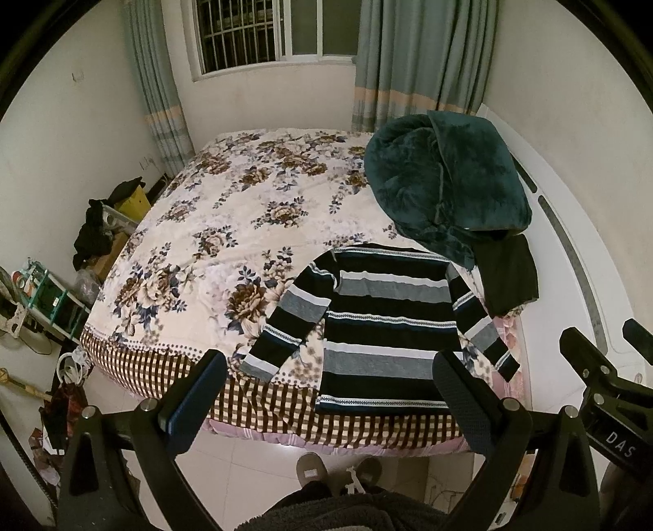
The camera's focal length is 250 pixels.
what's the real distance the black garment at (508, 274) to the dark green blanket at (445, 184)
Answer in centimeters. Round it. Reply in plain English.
From the black garment at (508, 274) to the dark green blanket at (445, 184) it is 46cm.
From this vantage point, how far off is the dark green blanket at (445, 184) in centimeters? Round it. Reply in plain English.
The distance from the camera to the dark green blanket at (445, 184) is 95cm.
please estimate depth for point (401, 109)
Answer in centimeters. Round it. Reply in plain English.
The z-distance from the camera to point (401, 109) is 145cm.
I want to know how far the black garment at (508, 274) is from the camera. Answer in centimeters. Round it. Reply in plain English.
The black garment at (508, 274) lies at roughly 77cm from the camera.
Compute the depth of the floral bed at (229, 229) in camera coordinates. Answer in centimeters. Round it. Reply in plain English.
Along the camera's viewing axis, the floral bed at (229, 229) is 101cm out.
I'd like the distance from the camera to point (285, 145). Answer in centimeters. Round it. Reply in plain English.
Point (285, 145) lies at roughly 140cm from the camera.
